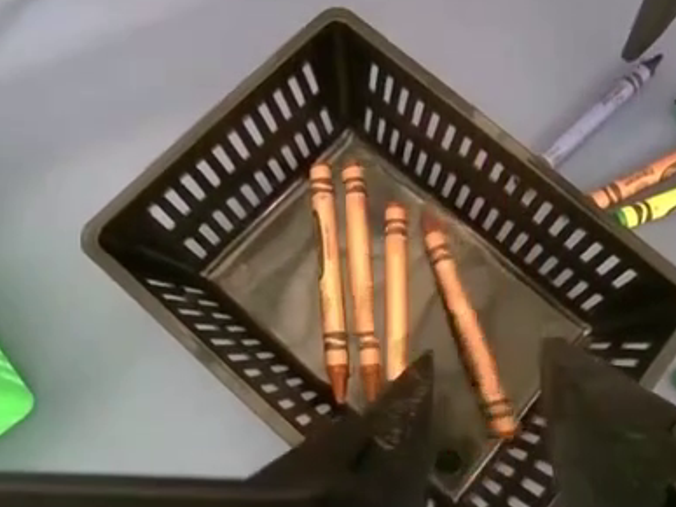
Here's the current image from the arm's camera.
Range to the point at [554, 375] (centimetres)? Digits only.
8.5
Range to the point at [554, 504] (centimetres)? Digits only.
14.5
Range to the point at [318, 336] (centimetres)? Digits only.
21.3
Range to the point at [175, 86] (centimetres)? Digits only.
25.2
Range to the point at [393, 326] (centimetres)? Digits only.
20.6
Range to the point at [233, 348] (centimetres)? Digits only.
18.1
